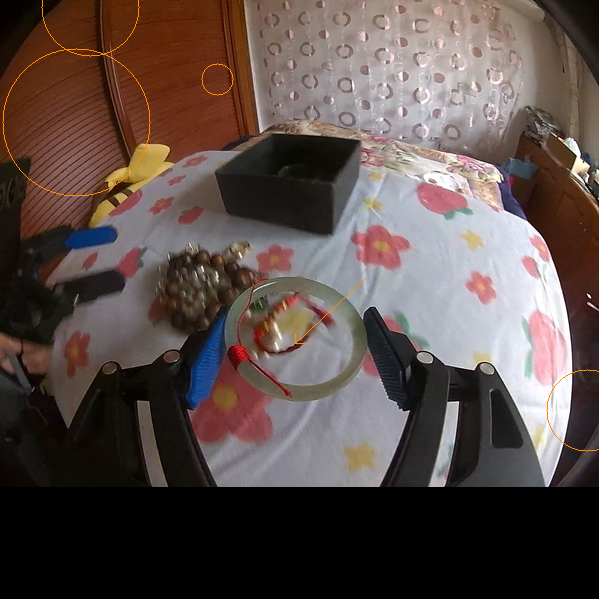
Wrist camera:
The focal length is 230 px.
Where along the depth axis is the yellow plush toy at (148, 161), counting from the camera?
about 55.5 cm
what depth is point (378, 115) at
about 163.4 cm
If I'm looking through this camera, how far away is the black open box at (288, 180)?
about 19.0 cm
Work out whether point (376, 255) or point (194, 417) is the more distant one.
point (376, 255)
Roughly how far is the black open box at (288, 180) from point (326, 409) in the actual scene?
about 17.5 cm
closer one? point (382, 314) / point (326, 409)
point (326, 409)
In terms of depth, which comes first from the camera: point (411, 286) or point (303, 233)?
point (411, 286)
